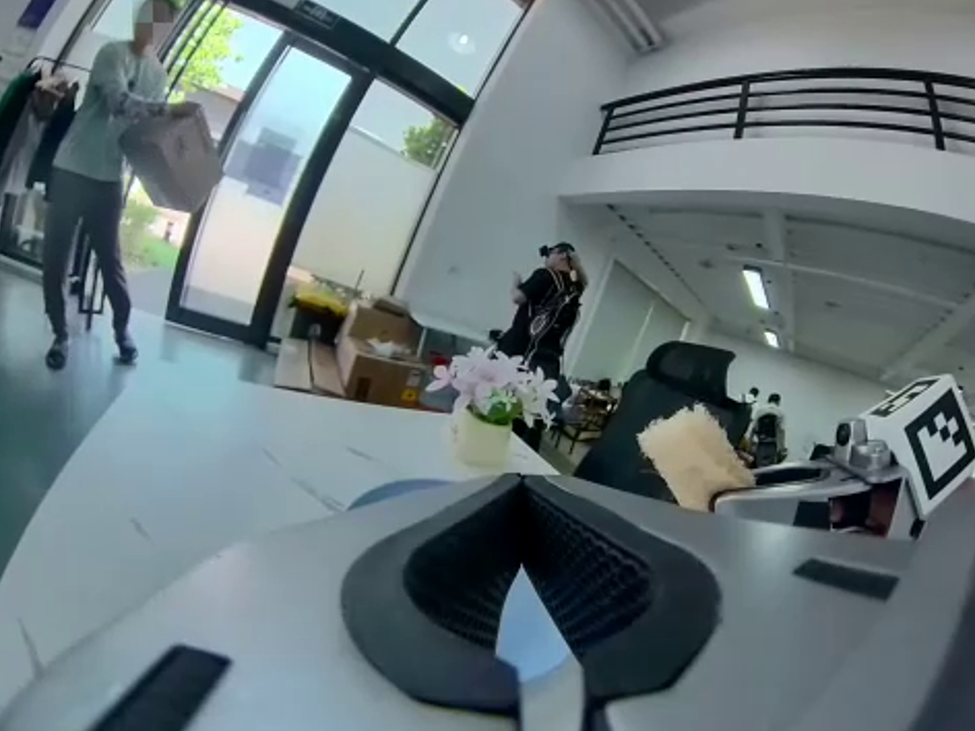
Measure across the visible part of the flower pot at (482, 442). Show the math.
True size: about 10.1 cm
Opposite edges: (452, 434), (509, 444)
Apparent size = sqrt((509 - 452)^2 + (444 - 434)^2) = 58 px
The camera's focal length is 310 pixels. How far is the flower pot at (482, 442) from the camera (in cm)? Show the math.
Distance from the camera = focal length * true size / apparent size = 310 * 10.1 / 58 = 54.0 cm
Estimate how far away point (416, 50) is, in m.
2.211
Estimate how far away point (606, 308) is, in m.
4.149
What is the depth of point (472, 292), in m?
2.796
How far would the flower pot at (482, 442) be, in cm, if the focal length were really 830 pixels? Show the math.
Distance from the camera = focal length * true size / apparent size = 830 * 10.1 / 58 = 144.5 cm
